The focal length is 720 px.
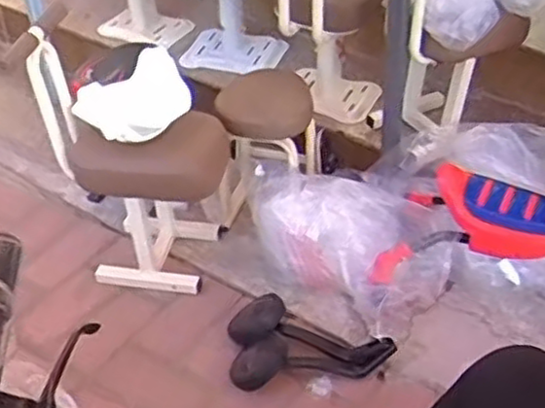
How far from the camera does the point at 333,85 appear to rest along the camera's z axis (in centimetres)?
167.5

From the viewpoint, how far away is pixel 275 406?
1.17 meters

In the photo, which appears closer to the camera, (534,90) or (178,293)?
(178,293)

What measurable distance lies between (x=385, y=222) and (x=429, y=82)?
0.55 metres

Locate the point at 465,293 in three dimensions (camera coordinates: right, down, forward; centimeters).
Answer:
(36.0, 16.8, 133.1)

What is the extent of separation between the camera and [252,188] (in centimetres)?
134.8

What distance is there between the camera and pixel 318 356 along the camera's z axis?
1220 mm

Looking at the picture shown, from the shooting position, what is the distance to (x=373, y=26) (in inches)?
67.43

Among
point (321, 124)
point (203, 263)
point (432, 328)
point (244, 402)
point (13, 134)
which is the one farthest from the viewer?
point (13, 134)

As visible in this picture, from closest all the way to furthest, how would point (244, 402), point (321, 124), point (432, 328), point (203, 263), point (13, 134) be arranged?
point (244, 402), point (432, 328), point (203, 263), point (321, 124), point (13, 134)

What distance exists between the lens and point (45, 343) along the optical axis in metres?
1.29

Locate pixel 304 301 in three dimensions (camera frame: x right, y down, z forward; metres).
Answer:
(0.060, 0.183, 1.352)

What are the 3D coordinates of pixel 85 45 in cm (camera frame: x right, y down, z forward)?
(-48.0, -40.9, 189.1)

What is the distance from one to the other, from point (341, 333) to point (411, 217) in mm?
243

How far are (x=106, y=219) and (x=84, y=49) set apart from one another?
571mm

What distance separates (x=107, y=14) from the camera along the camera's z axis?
6.925ft

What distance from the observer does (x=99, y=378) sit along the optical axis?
1214 millimetres

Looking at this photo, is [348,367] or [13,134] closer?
[348,367]

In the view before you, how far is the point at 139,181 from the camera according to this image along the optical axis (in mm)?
1209

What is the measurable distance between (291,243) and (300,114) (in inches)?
10.13

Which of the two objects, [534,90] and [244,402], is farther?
[534,90]

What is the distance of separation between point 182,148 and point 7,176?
63.0 cm

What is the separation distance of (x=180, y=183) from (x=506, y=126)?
2.139ft
